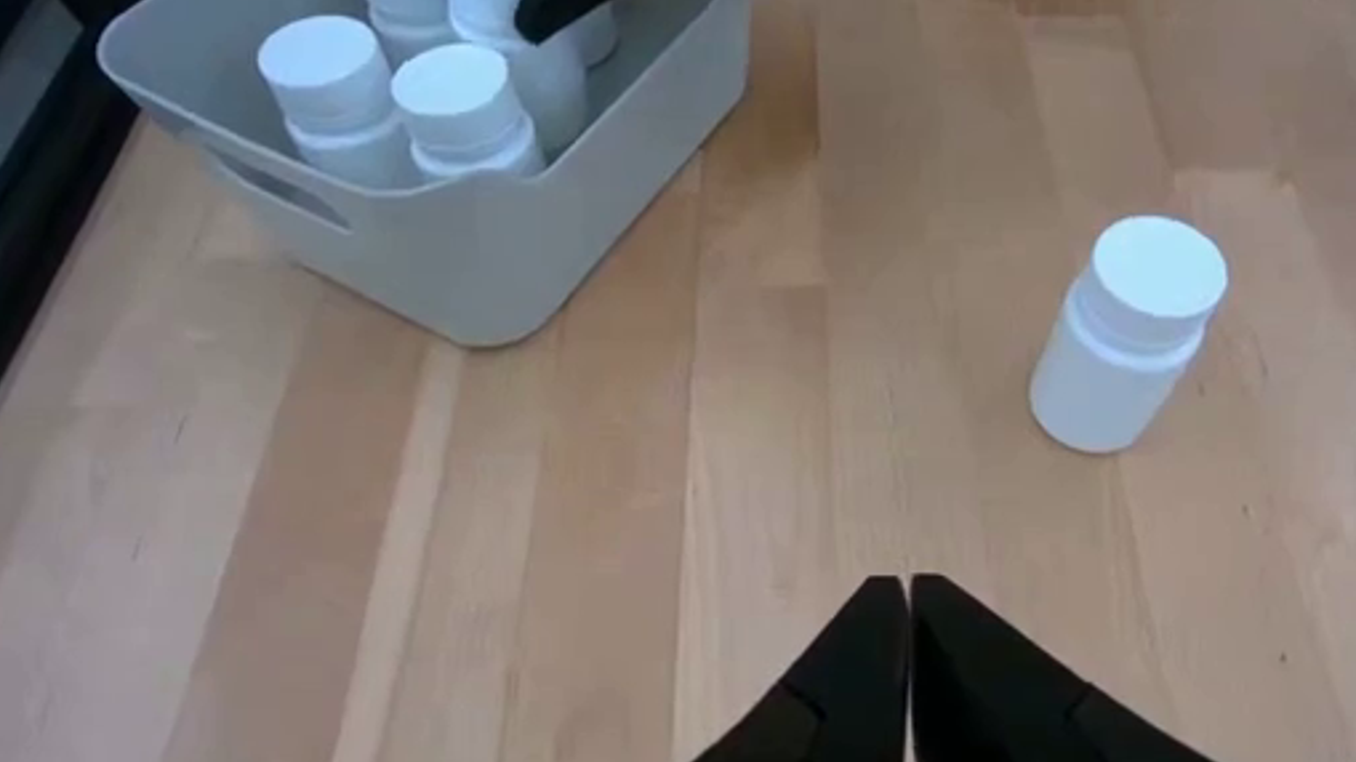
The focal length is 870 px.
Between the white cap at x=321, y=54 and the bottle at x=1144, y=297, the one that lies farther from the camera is the white cap.
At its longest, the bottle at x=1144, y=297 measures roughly 75 millimeters.
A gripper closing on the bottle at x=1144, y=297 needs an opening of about 38 millimeters.
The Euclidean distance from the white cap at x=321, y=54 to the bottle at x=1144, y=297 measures 257 millimeters.
